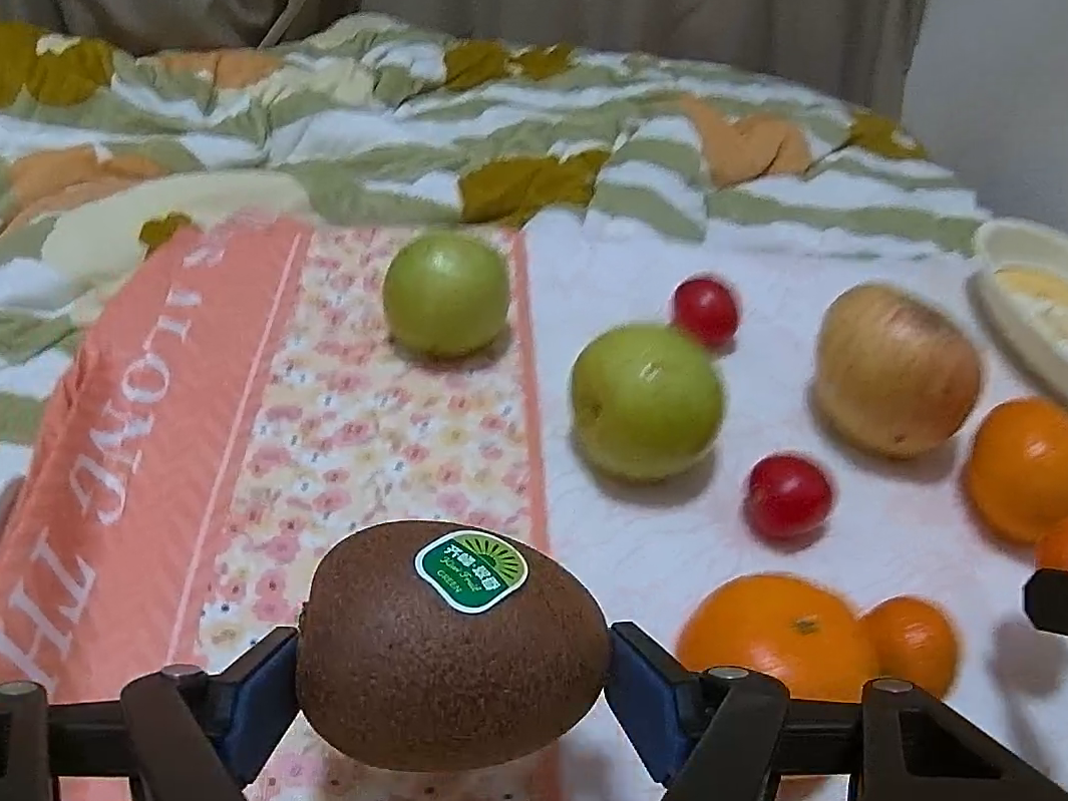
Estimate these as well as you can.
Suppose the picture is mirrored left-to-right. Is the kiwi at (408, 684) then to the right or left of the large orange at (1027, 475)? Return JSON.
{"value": "right"}
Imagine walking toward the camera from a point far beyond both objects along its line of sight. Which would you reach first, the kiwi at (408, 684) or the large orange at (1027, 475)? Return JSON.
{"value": "the large orange"}
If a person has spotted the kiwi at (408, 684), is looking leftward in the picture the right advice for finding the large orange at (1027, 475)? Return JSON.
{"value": "no"}
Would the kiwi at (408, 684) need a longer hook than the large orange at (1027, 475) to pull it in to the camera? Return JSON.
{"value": "no"}
